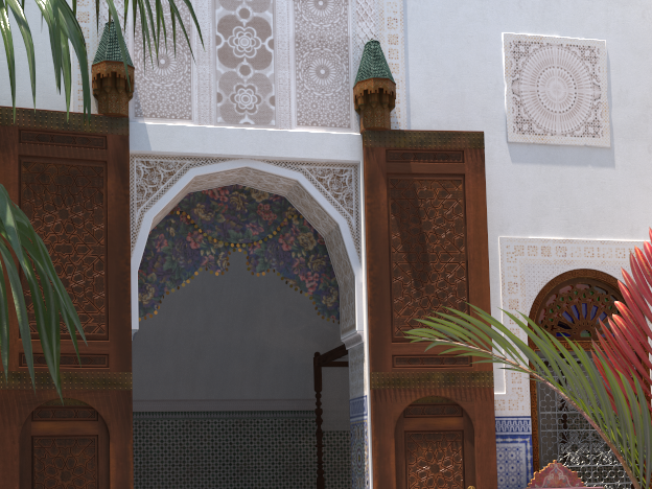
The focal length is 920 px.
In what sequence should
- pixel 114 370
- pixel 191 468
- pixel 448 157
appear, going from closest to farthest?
pixel 114 370 → pixel 448 157 → pixel 191 468

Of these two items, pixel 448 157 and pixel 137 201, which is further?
pixel 448 157

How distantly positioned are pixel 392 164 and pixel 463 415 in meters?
1.20

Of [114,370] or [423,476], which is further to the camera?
[423,476]

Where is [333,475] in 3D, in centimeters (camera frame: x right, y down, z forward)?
(7, 176, 686)

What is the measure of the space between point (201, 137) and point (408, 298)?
1193 millimetres

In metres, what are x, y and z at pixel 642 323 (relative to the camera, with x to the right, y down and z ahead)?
(1.23, 0.32, 3.70)

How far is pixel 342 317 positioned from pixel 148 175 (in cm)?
115

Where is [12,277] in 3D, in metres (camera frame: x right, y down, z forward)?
(-1.06, 0.10, 3.06)

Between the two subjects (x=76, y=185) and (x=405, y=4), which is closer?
(x=76, y=185)

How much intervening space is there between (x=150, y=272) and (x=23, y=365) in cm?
85

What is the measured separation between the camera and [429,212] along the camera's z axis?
439 cm

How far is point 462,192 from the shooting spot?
4.44 metres

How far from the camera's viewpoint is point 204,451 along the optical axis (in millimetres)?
6638

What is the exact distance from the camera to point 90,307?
3874 millimetres

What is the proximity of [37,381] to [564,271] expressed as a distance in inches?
101

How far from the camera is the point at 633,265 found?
153 inches

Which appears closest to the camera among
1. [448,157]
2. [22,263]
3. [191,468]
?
[22,263]

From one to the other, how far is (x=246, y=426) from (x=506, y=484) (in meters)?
2.90

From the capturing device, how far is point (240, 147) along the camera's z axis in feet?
14.1

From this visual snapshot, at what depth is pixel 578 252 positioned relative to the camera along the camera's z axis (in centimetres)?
466

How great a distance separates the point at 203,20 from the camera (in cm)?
442

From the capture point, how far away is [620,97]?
16.2 feet
